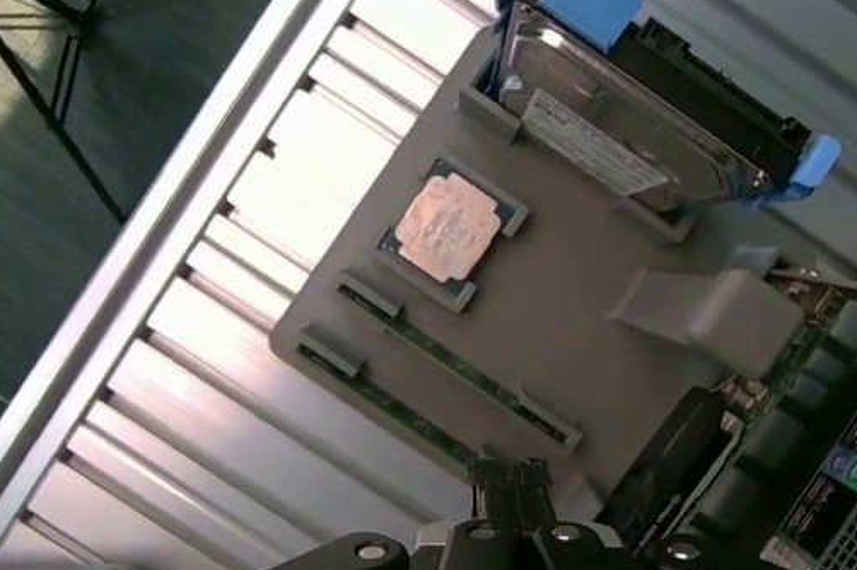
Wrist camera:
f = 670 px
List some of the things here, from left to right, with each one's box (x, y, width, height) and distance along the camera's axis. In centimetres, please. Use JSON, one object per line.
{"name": "green ram stick", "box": [299, 345, 179, 123], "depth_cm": 33.7}
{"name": "green ram stick", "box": [338, 283, 239, 164], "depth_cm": 33.3}
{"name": "cpu processor", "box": [379, 159, 149, 152], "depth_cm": 33.9}
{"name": "green ram stick", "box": [662, 299, 183, 237], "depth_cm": 28.4}

